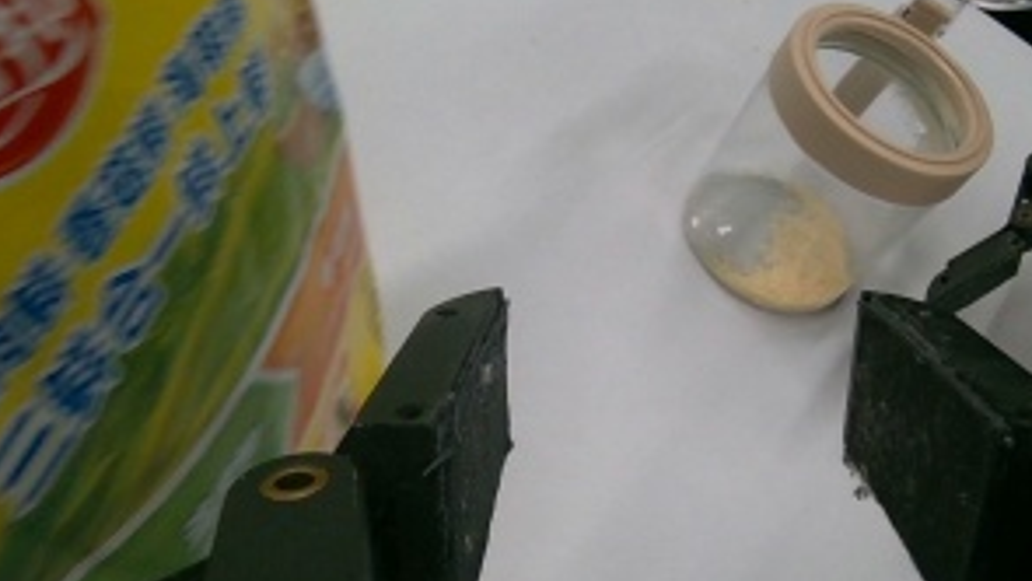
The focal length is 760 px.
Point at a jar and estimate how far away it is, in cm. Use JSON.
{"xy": [855, 141], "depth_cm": 23.6}
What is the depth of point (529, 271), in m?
0.287
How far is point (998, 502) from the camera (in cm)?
7.2
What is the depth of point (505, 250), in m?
0.288
